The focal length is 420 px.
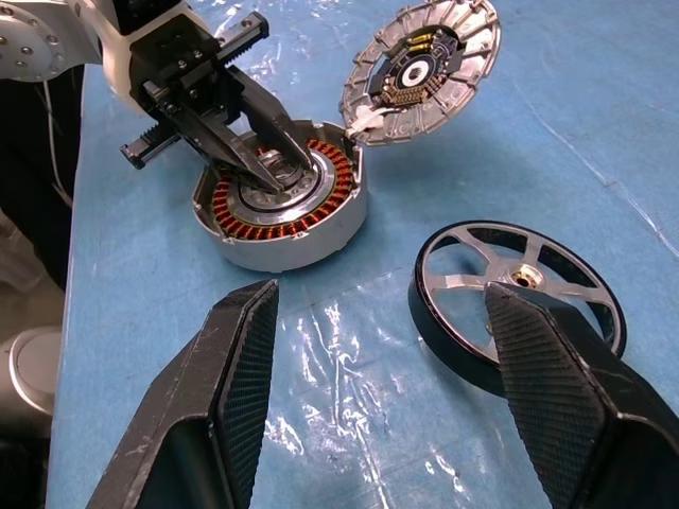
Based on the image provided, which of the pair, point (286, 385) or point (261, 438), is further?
point (286, 385)

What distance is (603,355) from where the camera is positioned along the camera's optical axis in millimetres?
69

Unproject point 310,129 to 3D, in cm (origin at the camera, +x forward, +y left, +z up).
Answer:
(24.5, 1.4, 7.4)

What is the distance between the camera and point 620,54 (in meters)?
0.295

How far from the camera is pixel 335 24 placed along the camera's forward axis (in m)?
0.398

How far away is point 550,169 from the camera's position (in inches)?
9.40

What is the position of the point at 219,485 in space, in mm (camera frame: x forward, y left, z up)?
(64, 18, -35)

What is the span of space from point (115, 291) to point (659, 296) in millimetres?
271

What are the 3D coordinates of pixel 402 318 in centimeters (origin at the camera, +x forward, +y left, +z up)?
(19.7, -3.2, -2.9)

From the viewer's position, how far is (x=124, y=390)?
0.196m

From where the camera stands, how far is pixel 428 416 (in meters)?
0.169

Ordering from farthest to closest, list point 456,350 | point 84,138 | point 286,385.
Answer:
point 84,138 → point 286,385 → point 456,350

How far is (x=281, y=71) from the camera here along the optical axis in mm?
359

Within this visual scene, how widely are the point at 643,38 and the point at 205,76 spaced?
31.0cm

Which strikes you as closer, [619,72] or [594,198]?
[594,198]

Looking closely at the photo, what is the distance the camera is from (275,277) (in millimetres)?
223

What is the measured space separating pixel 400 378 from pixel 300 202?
0.097 m

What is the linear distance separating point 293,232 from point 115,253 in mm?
123

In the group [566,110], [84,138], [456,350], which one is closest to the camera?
[456,350]

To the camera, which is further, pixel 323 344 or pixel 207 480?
pixel 323 344

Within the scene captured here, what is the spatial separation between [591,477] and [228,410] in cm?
5.7

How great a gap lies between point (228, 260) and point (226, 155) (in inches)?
2.29

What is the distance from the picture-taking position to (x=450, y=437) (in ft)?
0.535
